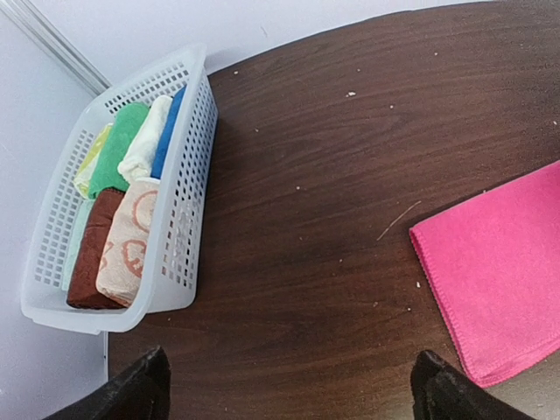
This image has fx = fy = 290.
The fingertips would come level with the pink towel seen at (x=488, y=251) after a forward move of 11.6 cm.
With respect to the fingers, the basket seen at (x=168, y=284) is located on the left.
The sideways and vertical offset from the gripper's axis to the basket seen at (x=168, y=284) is 10.2 cm left and 5.8 cm down.
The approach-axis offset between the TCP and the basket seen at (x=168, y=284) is 12.1 cm.
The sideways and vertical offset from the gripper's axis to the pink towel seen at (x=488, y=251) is 16.6 cm right and 2.3 cm down.
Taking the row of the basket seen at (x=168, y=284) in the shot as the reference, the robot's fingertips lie below it.
